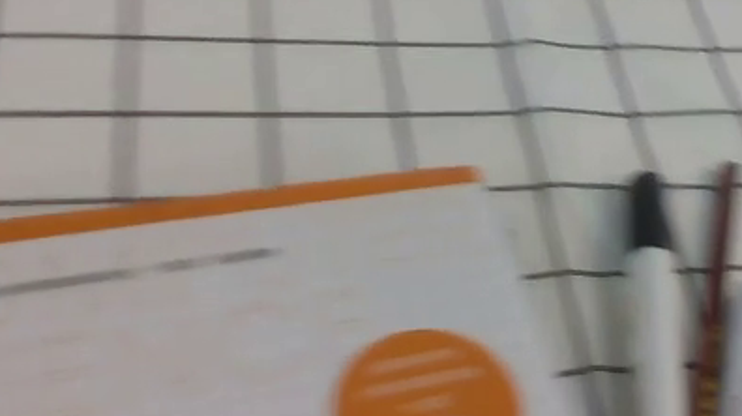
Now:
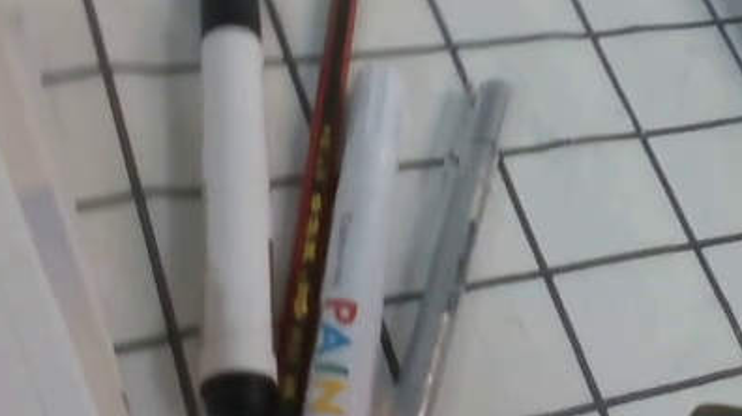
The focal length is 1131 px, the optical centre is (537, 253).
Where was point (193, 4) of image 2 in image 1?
[618, 225]
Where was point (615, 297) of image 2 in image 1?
out of view
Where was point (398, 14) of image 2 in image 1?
out of view
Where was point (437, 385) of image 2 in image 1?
out of view
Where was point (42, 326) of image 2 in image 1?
out of view
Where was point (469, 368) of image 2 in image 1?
out of view
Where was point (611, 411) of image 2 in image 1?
out of view
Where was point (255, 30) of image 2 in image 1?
[667, 250]
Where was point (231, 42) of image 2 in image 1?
[653, 259]
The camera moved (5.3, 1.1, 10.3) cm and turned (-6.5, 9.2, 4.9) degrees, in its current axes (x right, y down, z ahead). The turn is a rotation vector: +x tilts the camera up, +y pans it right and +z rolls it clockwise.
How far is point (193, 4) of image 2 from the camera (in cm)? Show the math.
In image 1: (618, 225)
Lens distortion: small
Without the rotation = (618, 225) rotated by (6.5, -9.2, -4.9) degrees = (428, 96)
Disparity in x = 428 - 193 = 235 px
Pixels from centre = 428 - 537 = -109 px
Depth = (focal length * move right - pixels from centre * move ahead) / disparity = (1131 * 5.3 - (-109) * 10.3) / 235 = (5994.3 - (-1122.7)) / 235 = 7117 / 235 = 30.3 cm
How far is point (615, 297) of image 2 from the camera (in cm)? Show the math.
In image 1: out of view, so can't triangulate
Depth: about 30.0 cm
